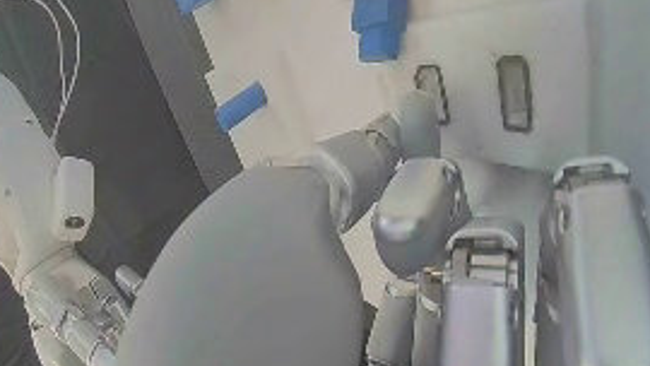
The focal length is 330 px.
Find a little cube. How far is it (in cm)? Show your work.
Pixel: (379, 13)
Opposite edges: (352, 20), (408, 20)
Span in pixels = 408 - 352 = 56 px
Physical span ≈ 2.3 cm
Depth = focal length · physical span / span in pixels = 330 · 2.3 / 56 = 13.6 cm
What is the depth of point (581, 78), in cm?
8.5
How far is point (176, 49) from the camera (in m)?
0.400
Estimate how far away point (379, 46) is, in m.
0.128
